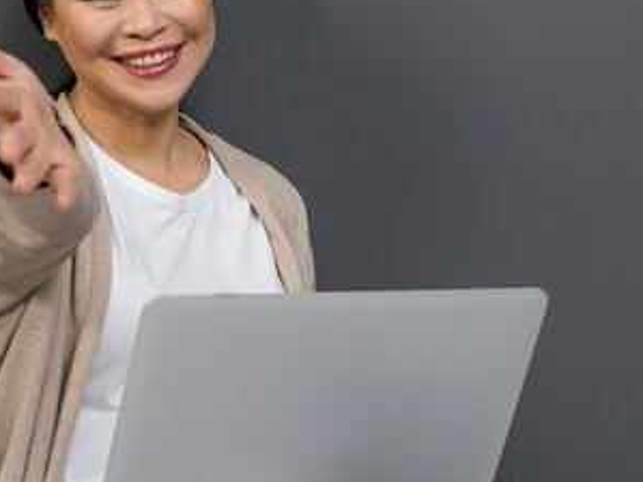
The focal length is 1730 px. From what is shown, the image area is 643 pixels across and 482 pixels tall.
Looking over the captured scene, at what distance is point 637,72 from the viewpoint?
2.06 metres

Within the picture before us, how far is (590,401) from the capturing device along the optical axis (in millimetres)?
2089

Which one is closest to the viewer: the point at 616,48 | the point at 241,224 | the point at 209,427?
the point at 209,427

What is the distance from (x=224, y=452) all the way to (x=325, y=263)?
2.43 feet

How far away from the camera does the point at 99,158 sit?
167 cm

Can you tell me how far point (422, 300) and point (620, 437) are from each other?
0.87 metres

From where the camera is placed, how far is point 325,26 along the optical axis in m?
1.96

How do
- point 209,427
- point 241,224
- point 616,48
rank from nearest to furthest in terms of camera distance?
point 209,427 < point 241,224 < point 616,48

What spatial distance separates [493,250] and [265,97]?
12.8 inches

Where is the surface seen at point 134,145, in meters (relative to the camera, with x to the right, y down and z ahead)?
(-0.18, -0.09, 1.71)

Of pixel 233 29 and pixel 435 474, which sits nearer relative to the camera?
pixel 435 474

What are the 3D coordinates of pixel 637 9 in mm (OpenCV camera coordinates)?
(379, -277, 2053)

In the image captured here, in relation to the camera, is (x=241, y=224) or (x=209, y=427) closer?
(x=209, y=427)

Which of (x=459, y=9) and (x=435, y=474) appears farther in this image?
(x=459, y=9)

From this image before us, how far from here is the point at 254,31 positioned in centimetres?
194

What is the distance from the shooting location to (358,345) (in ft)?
4.21

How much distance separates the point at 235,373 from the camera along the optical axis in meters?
1.24

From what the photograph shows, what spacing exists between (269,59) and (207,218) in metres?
0.30

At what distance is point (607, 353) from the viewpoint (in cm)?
208

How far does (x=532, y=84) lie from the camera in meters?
2.03

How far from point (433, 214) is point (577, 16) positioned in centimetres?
29

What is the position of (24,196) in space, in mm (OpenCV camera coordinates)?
(-223, -33, 1305)

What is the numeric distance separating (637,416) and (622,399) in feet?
0.10
